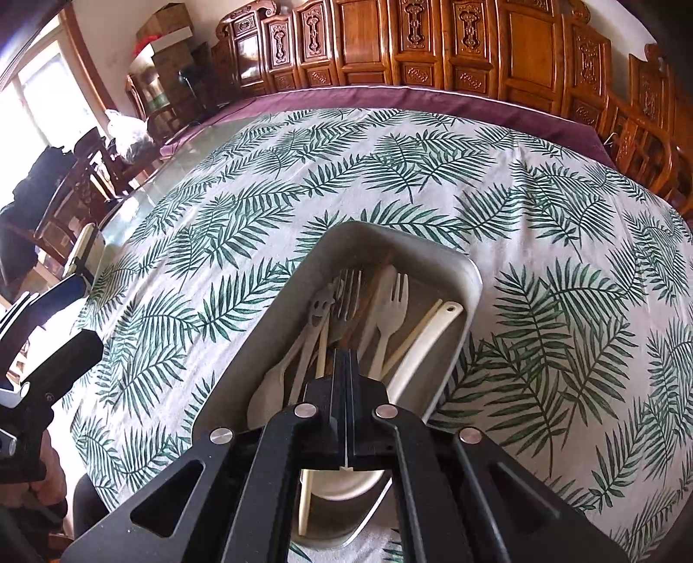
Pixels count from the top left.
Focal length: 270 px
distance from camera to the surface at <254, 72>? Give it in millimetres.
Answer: Around 1068 millimetres.
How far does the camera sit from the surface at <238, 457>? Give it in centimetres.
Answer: I'd estimate 6.4 centimetres.
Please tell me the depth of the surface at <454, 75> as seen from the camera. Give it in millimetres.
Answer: Maybe 714 millimetres.
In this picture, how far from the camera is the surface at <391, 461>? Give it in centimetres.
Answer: 6.7 centimetres.
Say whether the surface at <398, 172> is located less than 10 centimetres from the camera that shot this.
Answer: no
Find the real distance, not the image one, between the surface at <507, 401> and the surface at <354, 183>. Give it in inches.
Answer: 11.4 inches
